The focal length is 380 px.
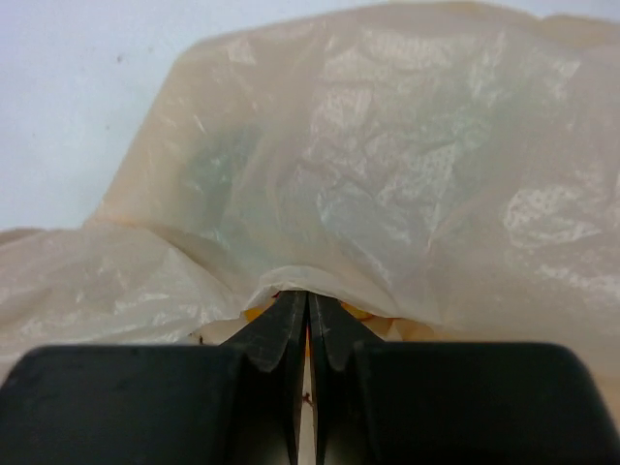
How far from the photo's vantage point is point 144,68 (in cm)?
31.8

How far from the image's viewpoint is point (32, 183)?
1.062 feet

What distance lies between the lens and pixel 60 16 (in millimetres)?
350

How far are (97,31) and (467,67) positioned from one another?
1.030ft

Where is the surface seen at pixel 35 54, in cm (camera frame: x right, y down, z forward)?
(-25.1, -16.3, 34.9)

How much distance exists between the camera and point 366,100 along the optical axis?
0.246m

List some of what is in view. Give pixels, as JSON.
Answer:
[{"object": "mound", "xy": [388, 174]}]

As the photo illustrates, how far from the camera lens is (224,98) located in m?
0.253

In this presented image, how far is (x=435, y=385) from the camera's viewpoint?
32 mm

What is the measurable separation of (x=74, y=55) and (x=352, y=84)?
0.858 ft

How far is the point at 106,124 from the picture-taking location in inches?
12.48

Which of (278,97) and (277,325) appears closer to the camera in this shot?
(277,325)

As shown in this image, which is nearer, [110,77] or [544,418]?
[544,418]

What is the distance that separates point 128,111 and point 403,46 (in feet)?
0.729

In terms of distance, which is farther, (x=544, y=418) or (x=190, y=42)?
(x=190, y=42)

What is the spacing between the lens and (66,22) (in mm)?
347

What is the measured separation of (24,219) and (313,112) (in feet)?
0.859

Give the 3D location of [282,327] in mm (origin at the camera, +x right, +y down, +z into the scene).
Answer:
(-6, 24, 93)
